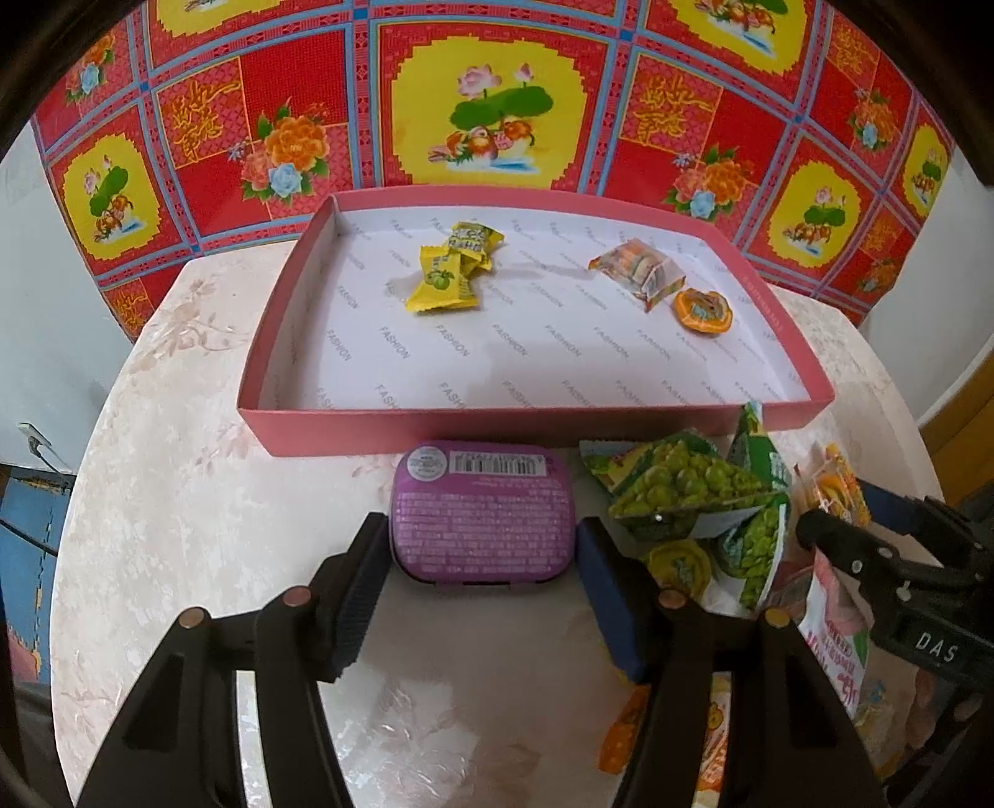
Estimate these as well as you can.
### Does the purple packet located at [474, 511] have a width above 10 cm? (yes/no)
No

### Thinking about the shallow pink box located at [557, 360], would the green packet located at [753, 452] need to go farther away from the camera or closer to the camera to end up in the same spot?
farther

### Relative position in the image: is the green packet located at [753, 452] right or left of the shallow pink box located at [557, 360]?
right

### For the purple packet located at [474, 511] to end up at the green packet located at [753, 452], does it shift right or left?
right

